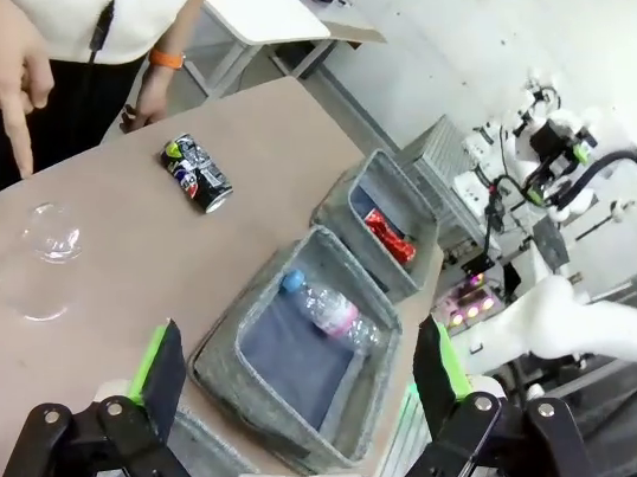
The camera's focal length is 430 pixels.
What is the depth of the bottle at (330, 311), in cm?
59.1
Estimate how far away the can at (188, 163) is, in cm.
60.2
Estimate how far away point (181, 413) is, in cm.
34.8
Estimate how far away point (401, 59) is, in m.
3.291
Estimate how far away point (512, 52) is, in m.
2.788
